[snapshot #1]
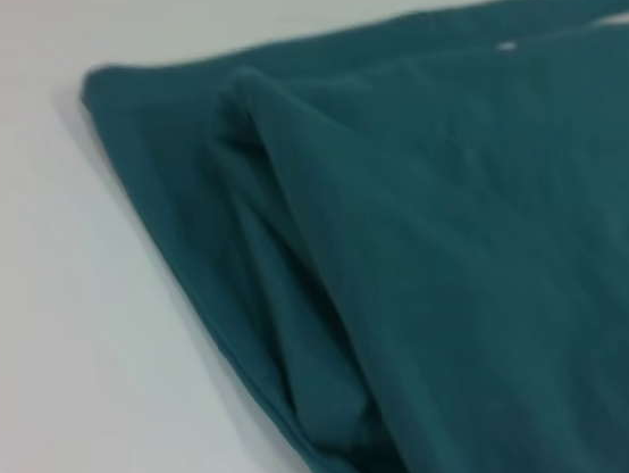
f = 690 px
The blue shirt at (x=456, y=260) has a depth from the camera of 26.6 centimeters.
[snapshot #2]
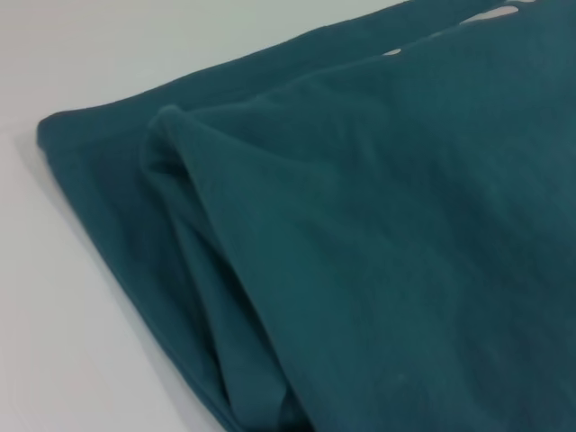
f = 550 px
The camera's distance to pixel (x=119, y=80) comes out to 31.6 centimeters.
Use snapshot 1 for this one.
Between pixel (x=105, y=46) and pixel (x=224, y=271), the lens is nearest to pixel (x=224, y=271).
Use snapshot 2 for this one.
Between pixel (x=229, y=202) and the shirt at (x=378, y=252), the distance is 7.3 centimeters.
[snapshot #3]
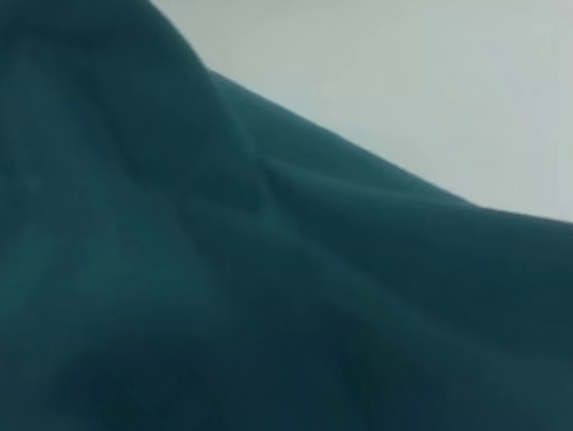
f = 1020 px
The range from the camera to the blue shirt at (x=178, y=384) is 21.6 centimeters.
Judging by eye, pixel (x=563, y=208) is 30.1 centimeters from the camera.
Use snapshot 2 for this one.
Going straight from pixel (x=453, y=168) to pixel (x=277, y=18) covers 15.7 centimeters.
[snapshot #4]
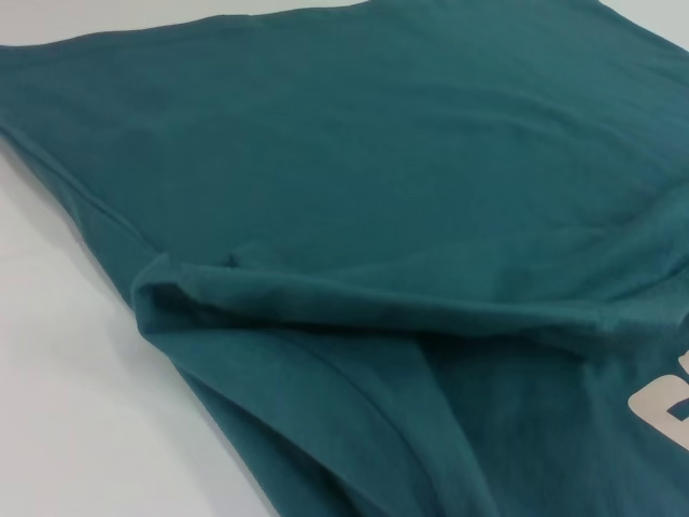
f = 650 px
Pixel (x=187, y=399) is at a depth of 25.1 centimeters.
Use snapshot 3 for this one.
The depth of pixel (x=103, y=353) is 21.6 centimeters.
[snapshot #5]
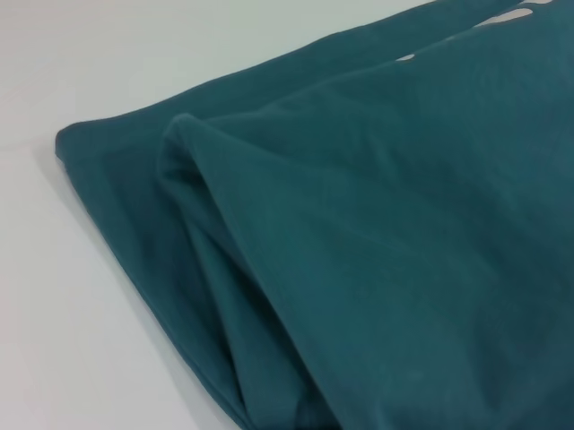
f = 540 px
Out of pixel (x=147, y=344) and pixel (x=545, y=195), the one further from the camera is pixel (x=545, y=195).
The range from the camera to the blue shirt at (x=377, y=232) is 25.9 centimeters.
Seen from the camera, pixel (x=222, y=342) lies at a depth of 22.1 centimeters.
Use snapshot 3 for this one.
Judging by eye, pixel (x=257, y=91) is 34.5 centimeters from the camera.
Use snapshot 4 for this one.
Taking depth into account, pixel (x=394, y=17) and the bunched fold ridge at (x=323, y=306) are 34.6 centimeters apart.
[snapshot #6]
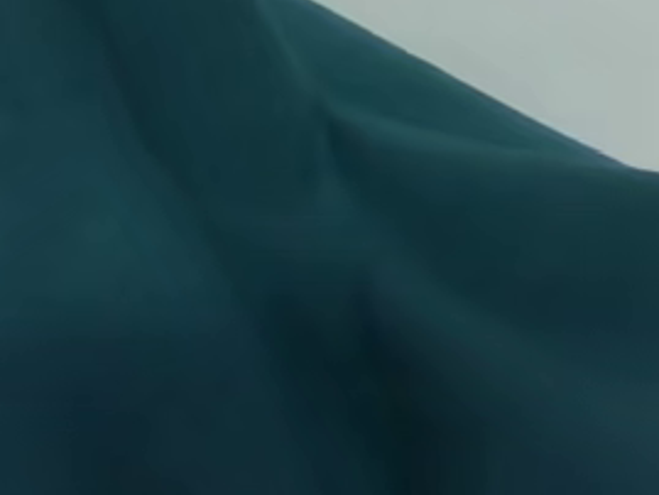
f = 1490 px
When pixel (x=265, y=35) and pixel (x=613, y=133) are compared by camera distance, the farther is pixel (x=613, y=133).
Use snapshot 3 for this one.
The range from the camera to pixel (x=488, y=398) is 21.6 centimeters.
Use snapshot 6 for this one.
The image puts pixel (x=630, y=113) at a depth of 31.6 centimeters.
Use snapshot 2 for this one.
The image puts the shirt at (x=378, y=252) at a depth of 25.5 centimeters.
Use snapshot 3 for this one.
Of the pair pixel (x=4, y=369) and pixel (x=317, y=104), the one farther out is pixel (x=317, y=104).
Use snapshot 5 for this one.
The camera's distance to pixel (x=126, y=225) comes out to 25.7 centimeters.
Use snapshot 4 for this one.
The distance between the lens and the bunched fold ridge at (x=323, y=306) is 27.4 centimeters.
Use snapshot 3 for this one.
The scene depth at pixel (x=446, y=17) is 36.1 centimeters.
